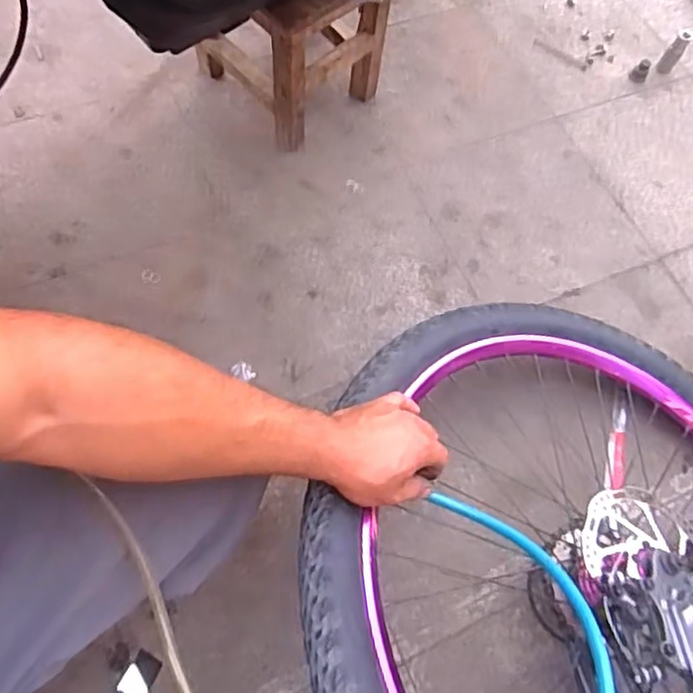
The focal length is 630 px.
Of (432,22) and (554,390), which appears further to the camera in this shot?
(432,22)

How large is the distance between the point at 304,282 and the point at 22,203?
1.465 ft

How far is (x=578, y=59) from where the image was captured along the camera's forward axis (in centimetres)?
112.5

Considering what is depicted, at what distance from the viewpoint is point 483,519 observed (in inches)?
24.67

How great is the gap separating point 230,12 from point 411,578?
70.3 centimetres

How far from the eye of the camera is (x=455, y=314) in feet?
2.516

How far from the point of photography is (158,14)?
62.7 cm

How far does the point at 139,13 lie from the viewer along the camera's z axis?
618 millimetres

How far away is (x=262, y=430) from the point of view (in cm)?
48.4

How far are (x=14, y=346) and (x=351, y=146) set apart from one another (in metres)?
0.772

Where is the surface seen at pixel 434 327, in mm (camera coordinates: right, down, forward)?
(103, -26, 741)

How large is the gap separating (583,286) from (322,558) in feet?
1.973

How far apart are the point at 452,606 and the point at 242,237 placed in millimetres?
568

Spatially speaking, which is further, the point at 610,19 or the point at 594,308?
the point at 610,19

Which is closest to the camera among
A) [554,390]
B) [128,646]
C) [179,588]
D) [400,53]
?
[179,588]

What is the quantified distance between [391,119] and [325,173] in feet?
0.553

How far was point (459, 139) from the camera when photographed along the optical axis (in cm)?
104.4

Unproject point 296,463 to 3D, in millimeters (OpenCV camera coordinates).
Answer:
(-40, 89, 516)

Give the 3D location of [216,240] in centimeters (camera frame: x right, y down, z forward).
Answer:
(-19.6, -16.4, 93.5)

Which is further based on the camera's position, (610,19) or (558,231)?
(610,19)

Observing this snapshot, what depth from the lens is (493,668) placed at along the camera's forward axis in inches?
29.87

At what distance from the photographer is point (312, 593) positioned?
55.3cm

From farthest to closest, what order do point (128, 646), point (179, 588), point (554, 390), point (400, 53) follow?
point (400, 53), point (554, 390), point (128, 646), point (179, 588)
